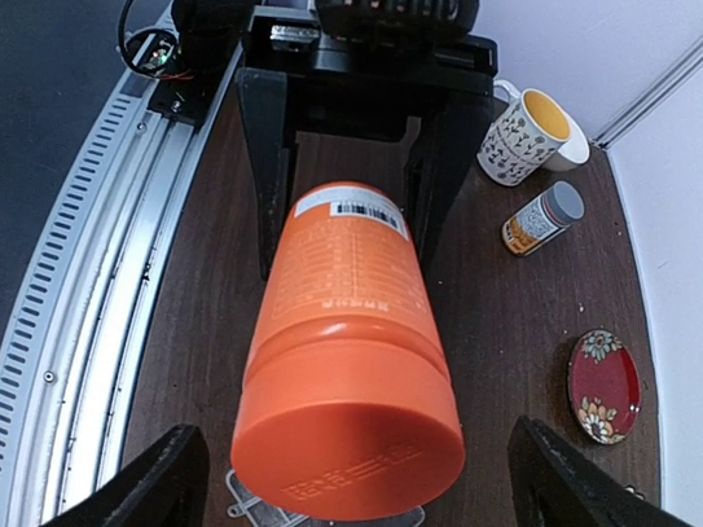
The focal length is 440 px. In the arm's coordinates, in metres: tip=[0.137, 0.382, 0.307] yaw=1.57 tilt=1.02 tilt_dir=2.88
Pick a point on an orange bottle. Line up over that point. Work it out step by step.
Orange bottle: pixel (347, 435)
Spot straight below the gripper: (359, 450)
Error right in the image ≈ -0.011 m
Error up in the image ≈ 0.002 m
Image right, in the arm's axes = (cos(yaw), sin(yaw)) = (cos(1.57), sin(1.57)) = (0.001, 1.000)
Image up, in the arm's axes = (-sin(yaw), cos(yaw)) = (-1.000, 0.001)
Move = error right · image right + error up · image up = -0.011 · (0.001, 1.000) + 0.002 · (-1.000, 0.001) = (-0.002, -0.011) m
Goal = tip + move = (0.137, 0.382) + (-0.002, -0.011) = (0.135, 0.371) m
Length of the move = √((-0.002)² + (-0.011)²) = 0.011 m
Already lined up (within 0.02 m)? 0.011 < 0.02, so yes
